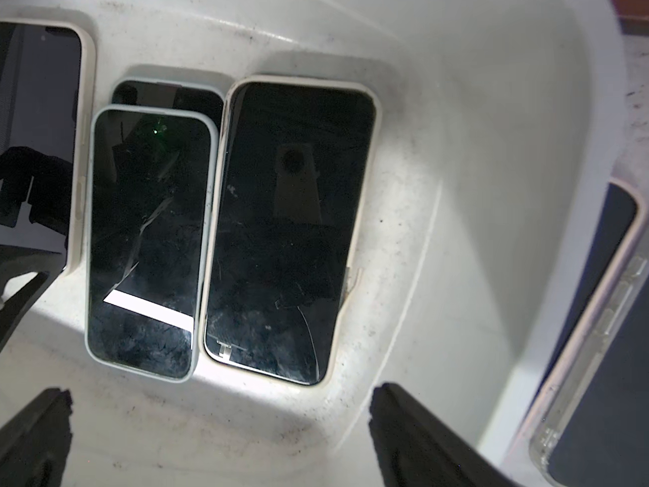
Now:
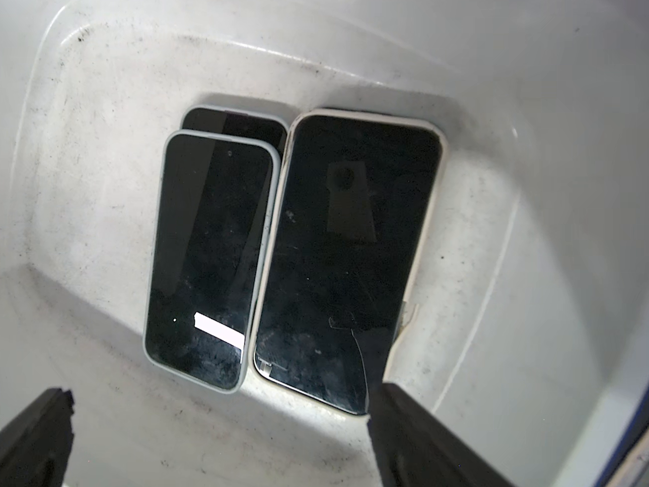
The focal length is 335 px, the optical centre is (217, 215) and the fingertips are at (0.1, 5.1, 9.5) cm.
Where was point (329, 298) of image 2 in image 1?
[275, 272]
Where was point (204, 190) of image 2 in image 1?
[139, 169]
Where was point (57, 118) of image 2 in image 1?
out of view
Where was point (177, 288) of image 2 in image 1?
[118, 278]
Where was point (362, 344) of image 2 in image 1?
[309, 315]
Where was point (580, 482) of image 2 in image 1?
[509, 431]
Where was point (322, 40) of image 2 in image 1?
[255, 2]
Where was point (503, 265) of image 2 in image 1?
[436, 223]
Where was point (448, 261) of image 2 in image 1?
[386, 224]
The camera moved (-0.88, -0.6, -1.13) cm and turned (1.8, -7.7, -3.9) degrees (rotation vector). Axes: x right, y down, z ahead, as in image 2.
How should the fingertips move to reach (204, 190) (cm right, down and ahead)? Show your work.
Match in image 1: (139, 169)
Lens distortion: small
Corrected for the turn = (139, 169) rotated by (-1.8, 7.7, 3.9) degrees = (188, 177)
Parallax in x = 188 - 204 = -16 px
Pixels from centre = 188 - 217 = -29 px
Depth = (focal length * move right - pixels from centre * move ahead) / parallax = (335 * (-0.88) - (-29) * (-1.13)) / (-16) = (-294.8 - 32.77) / (-16) = -327.57 / (-16) = 20.5 cm
Right of the camera = (x - centre x) * depth / focal length = (204 - 217) * 20.5 / 335 = -0.8 cm
Down from the camera = (y - centre y) * depth / focal length = (190 - 215) * 20.5 / 335 = -1.5 cm
Offset = (right, down, depth) - fingertips = (-0.8, -1.5, 20.5) - (0.1, 5.1, 9.5) = (-0.9, -6.6, 11.0) cm
Is that point where the fingertips would close? no
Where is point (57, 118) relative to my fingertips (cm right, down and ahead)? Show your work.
Match in image 1: out of view, so can't triangulate
Depth: about 27.4 cm
Right of the camera: about -13.1 cm
Down from the camera: about -7.4 cm
Offset = (right, down, depth) - fingertips = (-13.1, -7.4, 27.4) - (0.1, 5.1, 9.5) = (-13.2, -12.5, 17.9) cm
Is that point where the fingertips would close? no
